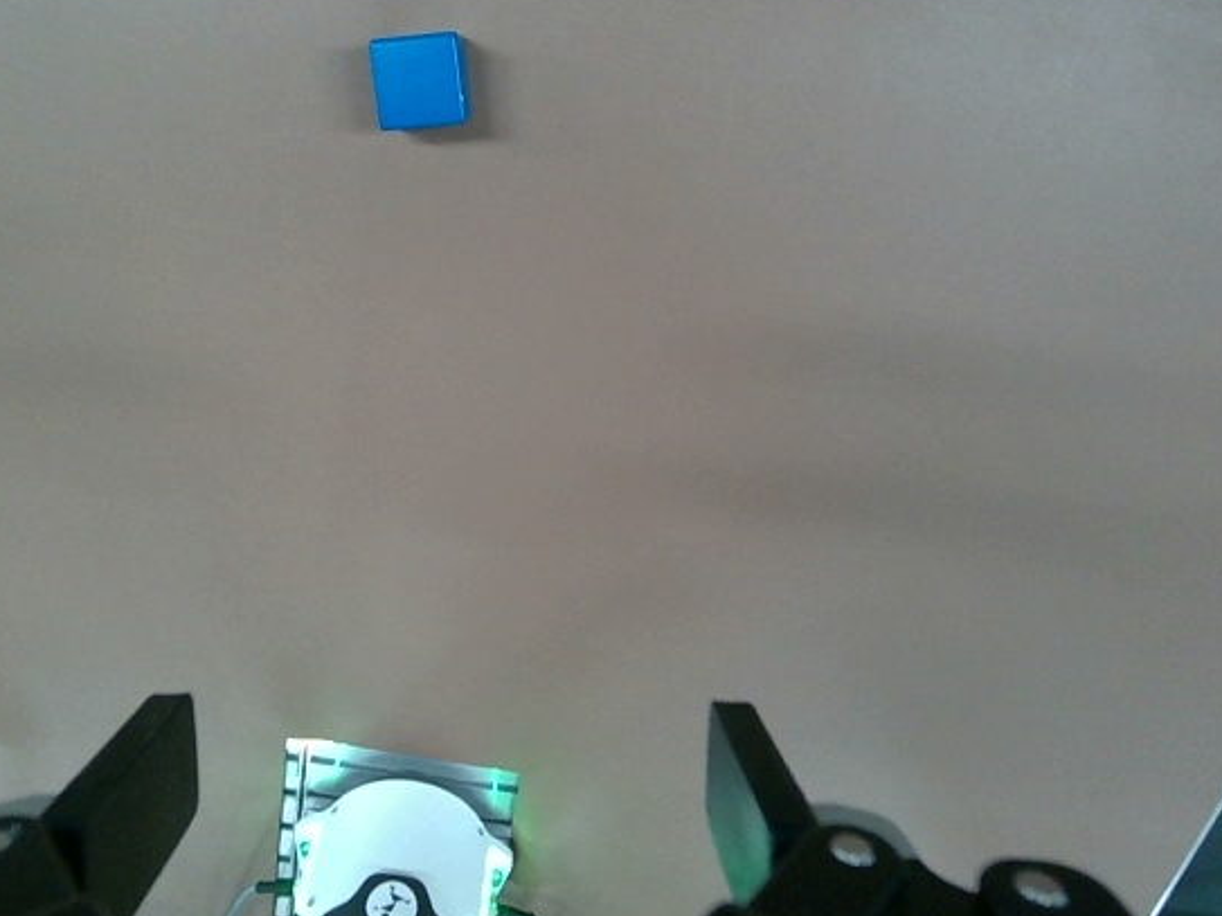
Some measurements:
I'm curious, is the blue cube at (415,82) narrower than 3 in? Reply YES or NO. YES
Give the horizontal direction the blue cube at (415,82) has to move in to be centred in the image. Right
